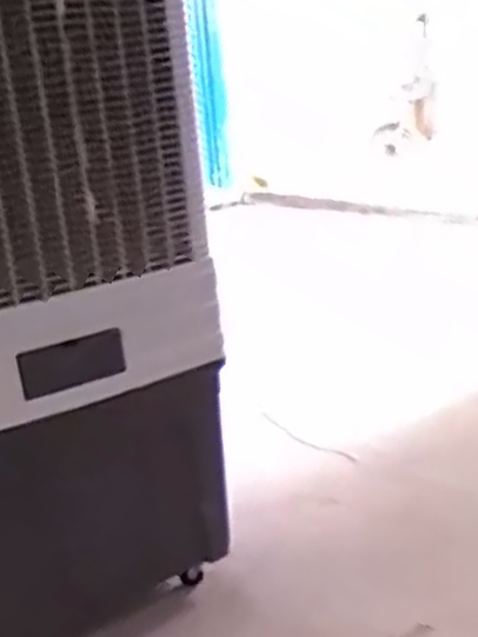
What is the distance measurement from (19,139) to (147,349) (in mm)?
352

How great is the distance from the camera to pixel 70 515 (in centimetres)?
119.6

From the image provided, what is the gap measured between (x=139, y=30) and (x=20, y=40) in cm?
18.6

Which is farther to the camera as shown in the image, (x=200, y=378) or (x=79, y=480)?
(x=200, y=378)

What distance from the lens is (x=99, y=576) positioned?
1.30m

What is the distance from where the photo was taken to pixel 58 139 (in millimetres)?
1189

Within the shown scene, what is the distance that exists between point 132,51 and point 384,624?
0.96 meters

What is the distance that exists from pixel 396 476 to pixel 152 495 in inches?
30.16

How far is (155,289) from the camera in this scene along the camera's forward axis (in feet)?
4.29

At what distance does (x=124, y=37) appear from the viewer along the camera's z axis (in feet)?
4.05

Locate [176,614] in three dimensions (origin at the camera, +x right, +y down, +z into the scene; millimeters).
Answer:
(-108, 505, 1430)

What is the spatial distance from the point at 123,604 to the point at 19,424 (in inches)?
15.90

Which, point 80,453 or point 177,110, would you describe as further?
point 177,110

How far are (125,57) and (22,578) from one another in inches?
29.67

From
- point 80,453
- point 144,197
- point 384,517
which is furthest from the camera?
point 384,517

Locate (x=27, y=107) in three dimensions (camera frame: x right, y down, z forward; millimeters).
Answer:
(-284, -280, 1163)

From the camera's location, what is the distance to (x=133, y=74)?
124.5 cm

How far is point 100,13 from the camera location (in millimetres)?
1223

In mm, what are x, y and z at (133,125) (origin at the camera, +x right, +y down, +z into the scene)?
(-152, -272, 1244)

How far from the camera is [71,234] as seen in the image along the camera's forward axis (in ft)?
4.00

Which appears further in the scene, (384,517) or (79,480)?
(384,517)

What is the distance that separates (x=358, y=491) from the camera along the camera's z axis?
1869 mm

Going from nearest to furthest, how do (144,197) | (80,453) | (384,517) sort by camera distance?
(80,453)
(144,197)
(384,517)
